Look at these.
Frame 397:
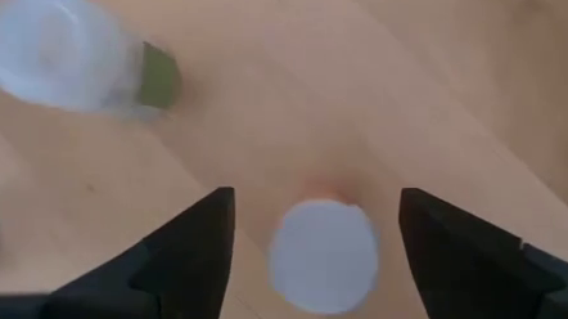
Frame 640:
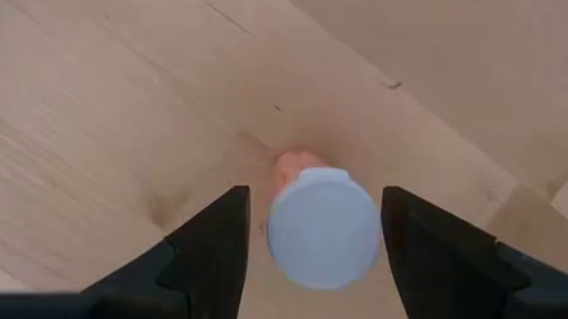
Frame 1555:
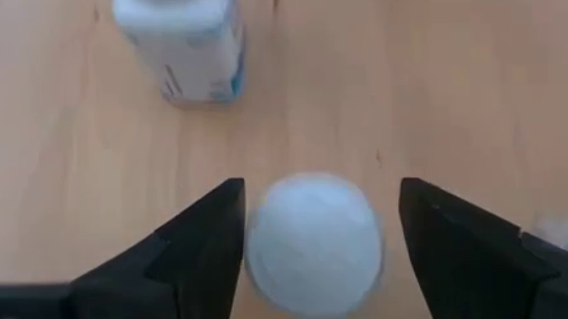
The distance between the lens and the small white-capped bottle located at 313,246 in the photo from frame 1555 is 9.5 centimeters.
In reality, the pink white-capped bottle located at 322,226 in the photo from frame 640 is 2.6 centimeters wide.
